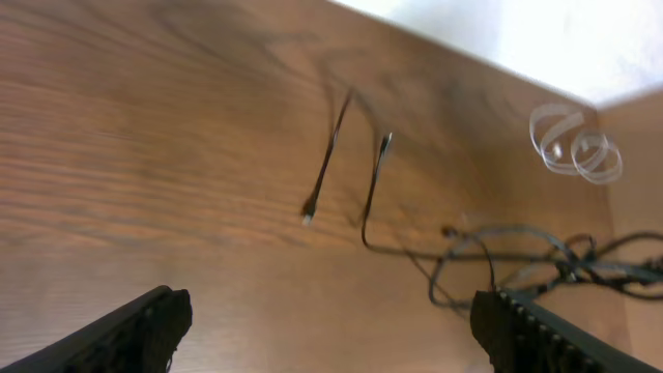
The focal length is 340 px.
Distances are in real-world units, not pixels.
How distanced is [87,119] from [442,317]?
508 mm

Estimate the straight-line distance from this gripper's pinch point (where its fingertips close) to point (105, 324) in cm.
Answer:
5.4

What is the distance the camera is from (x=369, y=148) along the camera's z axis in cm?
48.1

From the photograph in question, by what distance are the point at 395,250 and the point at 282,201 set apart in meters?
0.179

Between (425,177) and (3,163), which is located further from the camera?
(425,177)

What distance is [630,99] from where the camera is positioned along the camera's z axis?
0.800 meters

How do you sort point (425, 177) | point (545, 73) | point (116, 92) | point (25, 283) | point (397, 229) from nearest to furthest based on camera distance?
point (25, 283) < point (116, 92) < point (397, 229) < point (425, 177) < point (545, 73)

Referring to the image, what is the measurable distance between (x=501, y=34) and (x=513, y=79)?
6.04 inches

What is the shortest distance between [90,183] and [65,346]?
1.022ft

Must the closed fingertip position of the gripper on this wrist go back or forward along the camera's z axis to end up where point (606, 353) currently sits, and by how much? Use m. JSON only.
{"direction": "back", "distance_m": 0.035}

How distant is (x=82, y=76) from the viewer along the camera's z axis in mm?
324

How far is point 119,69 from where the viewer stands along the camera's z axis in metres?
0.340

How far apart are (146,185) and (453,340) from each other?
1.525ft

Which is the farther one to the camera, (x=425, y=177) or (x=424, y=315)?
(x=425, y=177)

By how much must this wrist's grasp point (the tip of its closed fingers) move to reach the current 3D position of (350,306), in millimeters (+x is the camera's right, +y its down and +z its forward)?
(22, 118, 332)

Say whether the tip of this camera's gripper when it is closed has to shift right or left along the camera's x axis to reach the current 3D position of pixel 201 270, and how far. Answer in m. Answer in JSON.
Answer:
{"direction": "left", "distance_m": 0.137}

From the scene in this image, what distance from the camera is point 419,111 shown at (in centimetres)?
54.1

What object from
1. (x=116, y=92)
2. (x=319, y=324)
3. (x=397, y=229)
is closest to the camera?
(x=116, y=92)

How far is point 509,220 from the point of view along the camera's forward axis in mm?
613

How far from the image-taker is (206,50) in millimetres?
388

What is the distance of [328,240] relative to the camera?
16.81 inches

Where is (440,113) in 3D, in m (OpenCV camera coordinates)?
(0.180, -0.123, 0.566)

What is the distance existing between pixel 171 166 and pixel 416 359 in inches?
15.88

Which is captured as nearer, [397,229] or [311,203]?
[311,203]

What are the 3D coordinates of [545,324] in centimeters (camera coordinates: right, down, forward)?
(4.5, 2.9, 7.1)

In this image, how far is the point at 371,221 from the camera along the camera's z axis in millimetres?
463

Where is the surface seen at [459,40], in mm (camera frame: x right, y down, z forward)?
(220, -256, 587)
